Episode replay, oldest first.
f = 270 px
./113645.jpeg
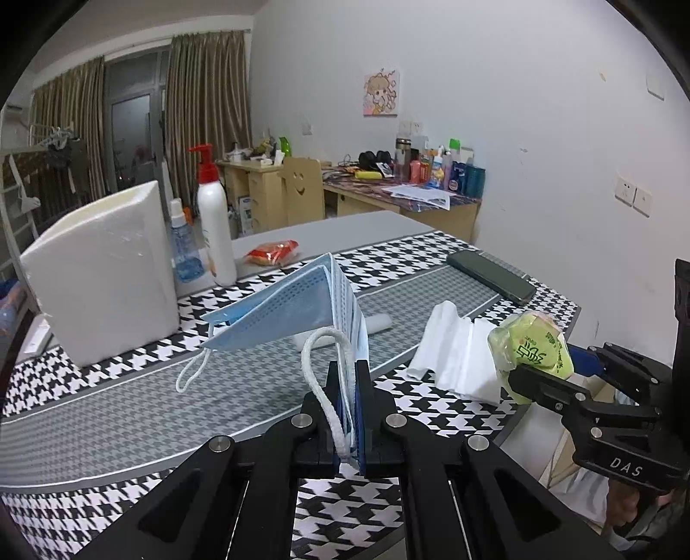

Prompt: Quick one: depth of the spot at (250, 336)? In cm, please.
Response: Roughly 14.9 centimetres from the viewpoint.

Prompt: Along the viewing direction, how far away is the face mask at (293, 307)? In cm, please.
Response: The face mask at (293, 307) sits about 15.1 centimetres away.

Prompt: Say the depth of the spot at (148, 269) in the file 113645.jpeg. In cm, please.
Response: Roughly 21.1 centimetres from the viewpoint.

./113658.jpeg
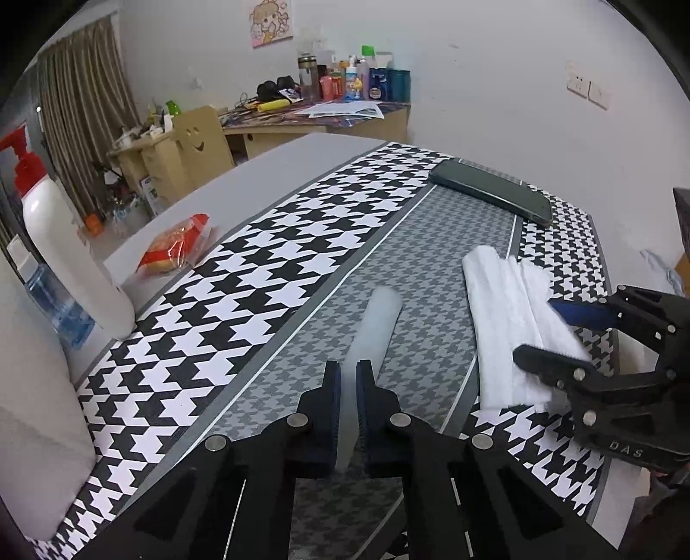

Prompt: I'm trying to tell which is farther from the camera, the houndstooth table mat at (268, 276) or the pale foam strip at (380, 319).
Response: the houndstooth table mat

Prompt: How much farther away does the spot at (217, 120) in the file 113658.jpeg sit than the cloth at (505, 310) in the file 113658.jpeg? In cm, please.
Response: 48.7 centimetres behind.

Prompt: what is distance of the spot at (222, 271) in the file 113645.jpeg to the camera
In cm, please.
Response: That's 33.6 centimetres.

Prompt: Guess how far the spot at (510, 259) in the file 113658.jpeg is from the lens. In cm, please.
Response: The spot at (510, 259) in the file 113658.jpeg sits about 18.8 centimetres away.

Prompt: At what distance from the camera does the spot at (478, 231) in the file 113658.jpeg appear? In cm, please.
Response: Maybe 22.8 centimetres.

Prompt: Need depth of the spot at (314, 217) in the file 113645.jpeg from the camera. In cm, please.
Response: I'd estimate 117.0 centimetres.

